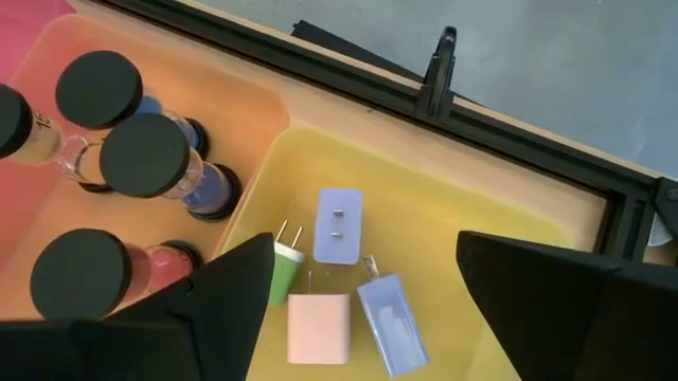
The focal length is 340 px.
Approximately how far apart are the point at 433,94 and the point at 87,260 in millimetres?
236

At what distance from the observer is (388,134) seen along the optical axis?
27.9 cm

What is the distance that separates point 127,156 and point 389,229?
0.179 meters

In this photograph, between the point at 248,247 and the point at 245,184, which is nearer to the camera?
the point at 248,247

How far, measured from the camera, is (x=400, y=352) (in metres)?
0.203

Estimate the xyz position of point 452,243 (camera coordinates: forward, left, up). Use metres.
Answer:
(0.261, -0.088, -0.041)

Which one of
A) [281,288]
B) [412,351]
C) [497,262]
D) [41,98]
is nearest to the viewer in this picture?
[497,262]

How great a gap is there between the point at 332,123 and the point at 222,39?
11.7cm

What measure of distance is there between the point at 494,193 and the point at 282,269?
17.0 centimetres

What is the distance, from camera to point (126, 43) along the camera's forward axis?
246mm

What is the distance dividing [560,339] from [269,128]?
25.3cm

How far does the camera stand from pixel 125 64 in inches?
7.55

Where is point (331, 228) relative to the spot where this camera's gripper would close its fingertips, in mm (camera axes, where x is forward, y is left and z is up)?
(101, 14, -5)

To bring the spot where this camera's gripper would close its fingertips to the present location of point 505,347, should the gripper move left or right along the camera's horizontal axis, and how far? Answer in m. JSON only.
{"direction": "right", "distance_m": 0.031}

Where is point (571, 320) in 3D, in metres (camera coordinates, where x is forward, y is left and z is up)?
(0.062, -0.043, -0.024)

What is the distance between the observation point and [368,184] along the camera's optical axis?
0.267 metres

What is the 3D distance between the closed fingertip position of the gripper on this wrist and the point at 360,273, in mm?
157

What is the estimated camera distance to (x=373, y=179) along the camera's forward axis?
25.3cm

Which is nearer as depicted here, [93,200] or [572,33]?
[93,200]

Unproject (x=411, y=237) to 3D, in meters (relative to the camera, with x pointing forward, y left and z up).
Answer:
(0.263, -0.057, -0.036)

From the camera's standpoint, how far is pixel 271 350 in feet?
0.821

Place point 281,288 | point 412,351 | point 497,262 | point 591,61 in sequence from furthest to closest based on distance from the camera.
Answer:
point 591,61, point 281,288, point 412,351, point 497,262

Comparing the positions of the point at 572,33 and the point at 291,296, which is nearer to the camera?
the point at 291,296

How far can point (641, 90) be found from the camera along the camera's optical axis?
115.8 centimetres

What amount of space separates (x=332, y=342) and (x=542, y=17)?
1.448m

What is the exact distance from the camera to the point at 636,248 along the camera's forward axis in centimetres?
23.4

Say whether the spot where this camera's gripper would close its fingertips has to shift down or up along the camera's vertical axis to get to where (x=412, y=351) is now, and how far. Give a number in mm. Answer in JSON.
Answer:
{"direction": "down", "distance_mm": 77}
